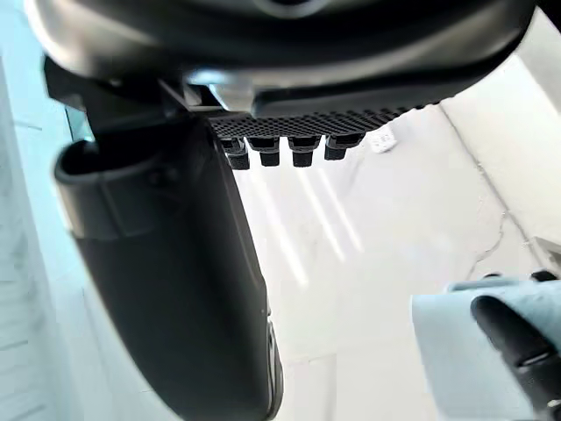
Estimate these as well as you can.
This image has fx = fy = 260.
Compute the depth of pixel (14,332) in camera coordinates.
40.3 inches.
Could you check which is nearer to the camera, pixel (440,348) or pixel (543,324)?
Pixel (543,324).
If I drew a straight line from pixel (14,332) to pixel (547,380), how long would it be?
61.4 inches.
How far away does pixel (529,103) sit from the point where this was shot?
12.3 inches.
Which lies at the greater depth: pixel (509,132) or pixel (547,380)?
Pixel (509,132).
